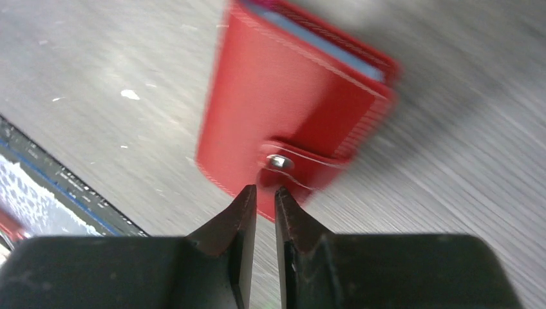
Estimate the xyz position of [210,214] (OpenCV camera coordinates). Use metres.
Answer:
(-0.051, 0.048, 0.241)

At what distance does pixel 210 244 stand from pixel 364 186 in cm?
10.3

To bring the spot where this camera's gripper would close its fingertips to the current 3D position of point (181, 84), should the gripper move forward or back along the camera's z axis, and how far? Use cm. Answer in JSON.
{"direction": "forward", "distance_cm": 1.9}

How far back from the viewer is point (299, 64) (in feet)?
0.339

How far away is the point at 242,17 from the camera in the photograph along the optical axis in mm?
103

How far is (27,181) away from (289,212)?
0.499m

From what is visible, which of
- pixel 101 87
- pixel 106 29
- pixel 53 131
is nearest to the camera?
pixel 106 29

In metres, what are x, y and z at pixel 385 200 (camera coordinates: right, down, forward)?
(0.063, 0.023, 0.150)

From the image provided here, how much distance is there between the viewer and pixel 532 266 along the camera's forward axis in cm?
13.4

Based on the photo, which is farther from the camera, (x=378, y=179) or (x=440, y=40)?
(x=378, y=179)

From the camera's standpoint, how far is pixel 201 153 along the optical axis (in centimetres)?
16.5

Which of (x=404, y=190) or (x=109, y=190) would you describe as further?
(x=109, y=190)

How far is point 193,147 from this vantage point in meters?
0.198

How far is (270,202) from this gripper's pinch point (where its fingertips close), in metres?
0.007

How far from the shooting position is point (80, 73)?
209mm

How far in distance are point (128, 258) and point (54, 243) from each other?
0.010m

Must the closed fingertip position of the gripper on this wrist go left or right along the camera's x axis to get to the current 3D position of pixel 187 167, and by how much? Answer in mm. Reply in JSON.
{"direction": "left", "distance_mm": 60}

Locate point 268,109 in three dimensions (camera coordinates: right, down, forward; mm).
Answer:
(0, -21, 120)

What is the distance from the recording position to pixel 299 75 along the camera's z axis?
0.346 ft

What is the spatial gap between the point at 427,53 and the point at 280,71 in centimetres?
5.6

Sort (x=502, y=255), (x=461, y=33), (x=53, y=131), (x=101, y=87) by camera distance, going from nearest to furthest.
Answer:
(x=461, y=33), (x=502, y=255), (x=101, y=87), (x=53, y=131)

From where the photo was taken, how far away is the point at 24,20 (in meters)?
0.202

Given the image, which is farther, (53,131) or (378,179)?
(53,131)

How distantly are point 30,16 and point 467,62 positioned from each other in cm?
26.8

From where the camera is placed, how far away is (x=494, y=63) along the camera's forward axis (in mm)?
96

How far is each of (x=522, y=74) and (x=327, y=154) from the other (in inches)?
2.86

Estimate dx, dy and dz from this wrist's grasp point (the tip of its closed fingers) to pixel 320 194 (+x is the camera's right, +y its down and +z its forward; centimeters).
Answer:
(3.4, 0.4, 2.0)
